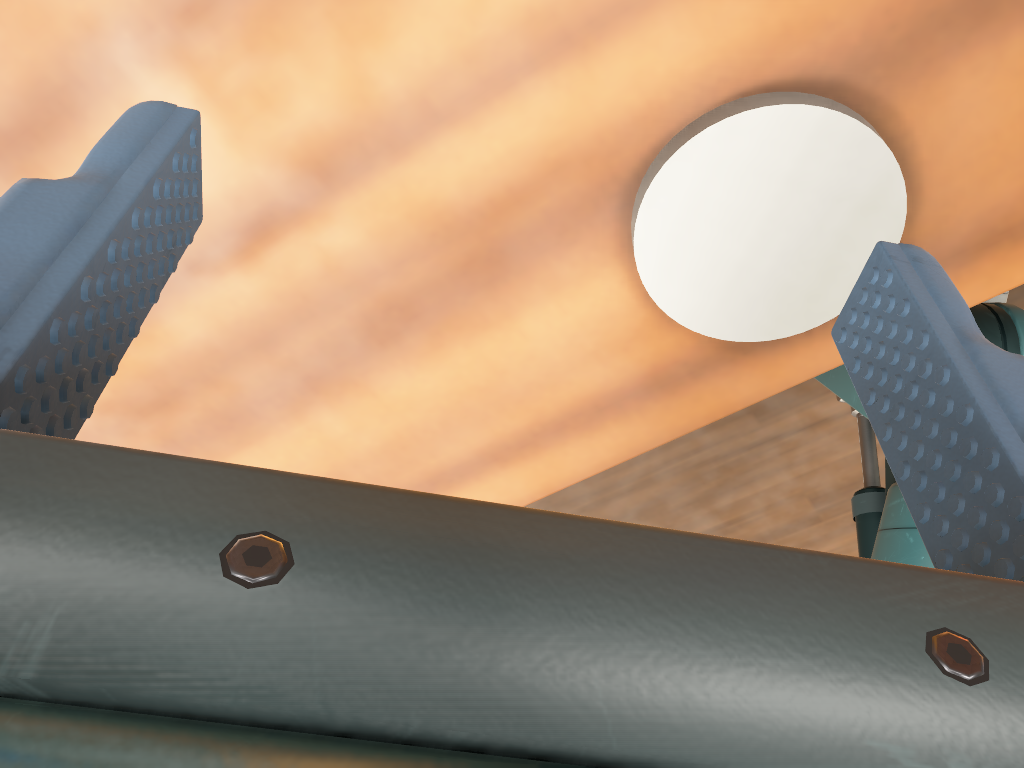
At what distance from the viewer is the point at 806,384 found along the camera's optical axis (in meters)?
1.281

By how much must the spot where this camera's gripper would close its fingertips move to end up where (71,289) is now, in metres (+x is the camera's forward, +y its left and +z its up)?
(-0.051, 0.054, -0.015)

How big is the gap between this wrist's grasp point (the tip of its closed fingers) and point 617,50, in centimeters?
8.6

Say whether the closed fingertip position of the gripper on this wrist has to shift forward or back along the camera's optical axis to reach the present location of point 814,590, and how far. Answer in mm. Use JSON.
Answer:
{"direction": "back", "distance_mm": 83}

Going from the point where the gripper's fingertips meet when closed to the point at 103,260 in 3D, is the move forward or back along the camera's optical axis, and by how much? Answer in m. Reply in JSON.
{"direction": "back", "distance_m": 0.043}

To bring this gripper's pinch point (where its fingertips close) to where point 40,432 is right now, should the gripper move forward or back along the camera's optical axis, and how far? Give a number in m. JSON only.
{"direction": "back", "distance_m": 0.055}

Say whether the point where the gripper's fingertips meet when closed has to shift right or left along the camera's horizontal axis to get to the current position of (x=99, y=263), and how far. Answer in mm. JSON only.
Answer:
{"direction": "left", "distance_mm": 54}

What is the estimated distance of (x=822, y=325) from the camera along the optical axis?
0.263 m

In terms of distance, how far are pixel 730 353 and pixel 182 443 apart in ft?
0.590

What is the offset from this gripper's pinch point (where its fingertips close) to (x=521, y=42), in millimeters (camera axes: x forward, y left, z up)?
(63, 3, 55)

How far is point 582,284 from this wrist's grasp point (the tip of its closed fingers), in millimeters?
106

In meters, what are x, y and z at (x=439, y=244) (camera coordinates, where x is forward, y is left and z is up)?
(0.248, 0.020, 0.039)

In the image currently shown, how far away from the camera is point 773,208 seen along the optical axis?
0.231 meters

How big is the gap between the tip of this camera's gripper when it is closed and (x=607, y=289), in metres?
0.108

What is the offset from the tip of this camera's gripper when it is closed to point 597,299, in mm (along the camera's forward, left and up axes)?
(108, -20, -2)

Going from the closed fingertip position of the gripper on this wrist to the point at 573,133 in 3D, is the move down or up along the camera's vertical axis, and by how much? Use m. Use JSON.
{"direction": "up", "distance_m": 0.038}

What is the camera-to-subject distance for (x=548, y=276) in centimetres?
25.4

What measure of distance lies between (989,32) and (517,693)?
0.215 m

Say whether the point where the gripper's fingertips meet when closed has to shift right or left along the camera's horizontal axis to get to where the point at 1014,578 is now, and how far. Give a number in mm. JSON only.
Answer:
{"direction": "right", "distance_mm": 54}

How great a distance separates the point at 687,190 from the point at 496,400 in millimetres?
92
